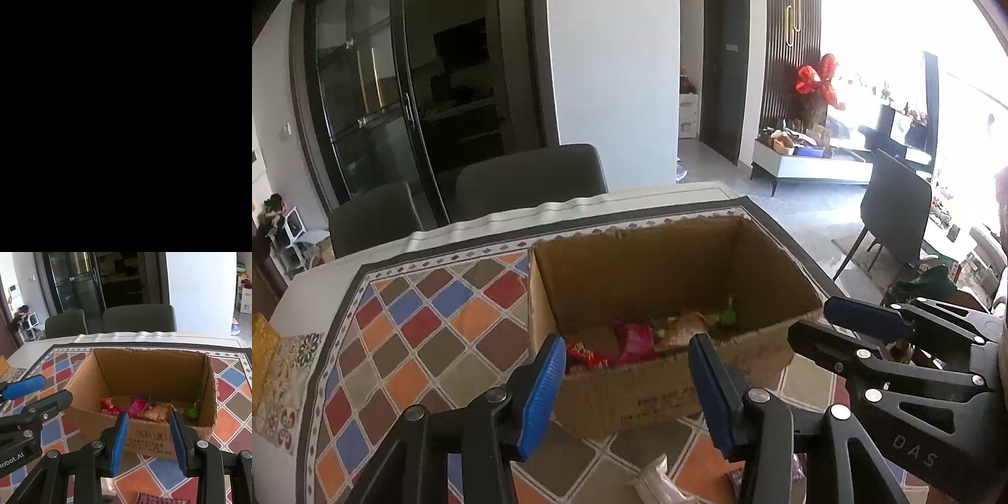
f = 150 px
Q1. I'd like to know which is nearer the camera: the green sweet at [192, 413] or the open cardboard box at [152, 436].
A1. the open cardboard box

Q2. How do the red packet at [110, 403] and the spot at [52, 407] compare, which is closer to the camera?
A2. the spot at [52, 407]

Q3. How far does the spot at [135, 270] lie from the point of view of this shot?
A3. about 2731 mm

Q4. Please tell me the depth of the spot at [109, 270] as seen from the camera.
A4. about 2894 mm

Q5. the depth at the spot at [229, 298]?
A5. about 944 mm

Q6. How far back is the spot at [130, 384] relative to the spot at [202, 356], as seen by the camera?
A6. about 113 mm

